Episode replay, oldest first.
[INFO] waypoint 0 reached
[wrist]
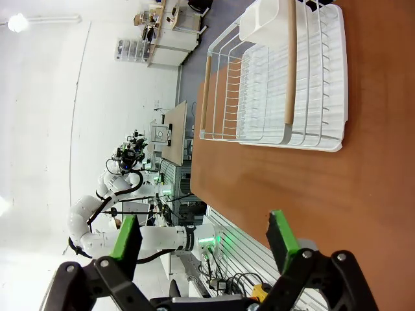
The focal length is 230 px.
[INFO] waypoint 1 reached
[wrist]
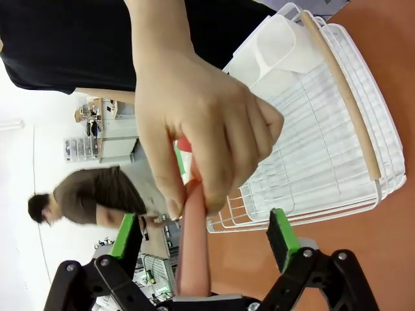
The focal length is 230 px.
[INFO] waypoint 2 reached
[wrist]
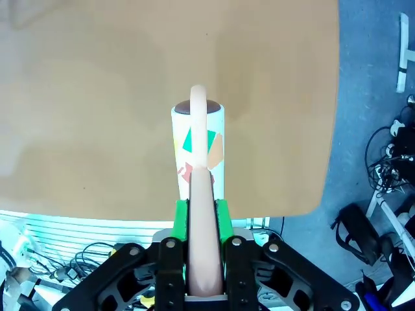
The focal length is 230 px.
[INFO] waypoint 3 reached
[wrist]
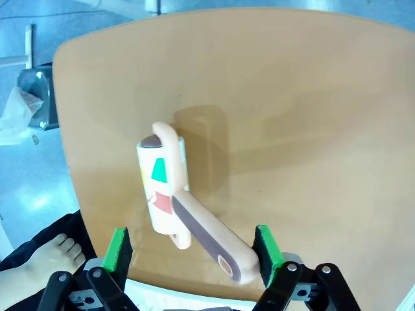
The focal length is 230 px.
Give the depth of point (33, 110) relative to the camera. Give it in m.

0.58 m

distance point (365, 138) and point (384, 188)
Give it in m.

0.07 m

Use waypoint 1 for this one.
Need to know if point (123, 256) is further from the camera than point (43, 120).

no

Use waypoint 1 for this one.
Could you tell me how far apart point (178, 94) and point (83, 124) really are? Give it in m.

6.12 m

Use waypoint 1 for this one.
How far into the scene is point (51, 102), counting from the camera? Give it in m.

4.26 m

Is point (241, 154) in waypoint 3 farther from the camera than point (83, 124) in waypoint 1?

no

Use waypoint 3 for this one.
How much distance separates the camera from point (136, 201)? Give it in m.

0.28 m

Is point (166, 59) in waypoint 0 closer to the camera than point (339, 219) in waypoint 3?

no

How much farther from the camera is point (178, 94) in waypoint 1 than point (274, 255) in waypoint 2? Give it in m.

0.08 m

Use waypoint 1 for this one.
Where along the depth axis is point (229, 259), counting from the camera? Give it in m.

0.75 m

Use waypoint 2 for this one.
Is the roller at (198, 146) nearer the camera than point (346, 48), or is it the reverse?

the roller at (198, 146)

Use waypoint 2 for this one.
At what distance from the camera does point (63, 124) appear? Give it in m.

0.36 m

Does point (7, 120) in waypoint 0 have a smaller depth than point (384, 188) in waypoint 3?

no

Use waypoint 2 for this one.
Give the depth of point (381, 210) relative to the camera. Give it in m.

1.45 m

